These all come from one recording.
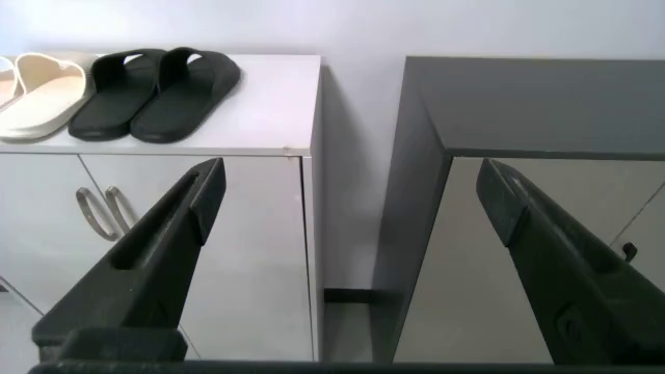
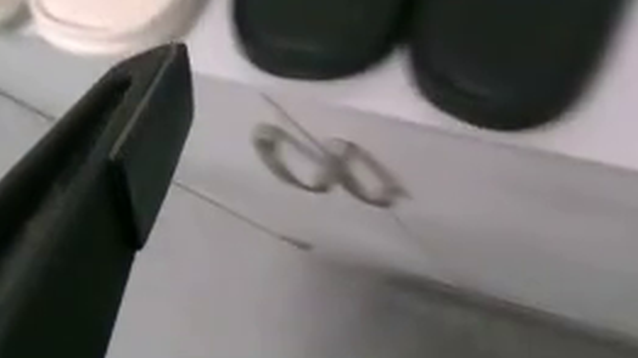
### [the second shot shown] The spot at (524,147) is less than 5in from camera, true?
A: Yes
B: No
B

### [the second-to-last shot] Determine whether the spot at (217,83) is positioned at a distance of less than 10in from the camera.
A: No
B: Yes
A

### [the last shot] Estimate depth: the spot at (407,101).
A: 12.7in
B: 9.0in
A

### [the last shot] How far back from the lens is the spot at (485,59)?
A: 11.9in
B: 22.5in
A

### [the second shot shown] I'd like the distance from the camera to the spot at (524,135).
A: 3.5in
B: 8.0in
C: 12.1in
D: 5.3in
C

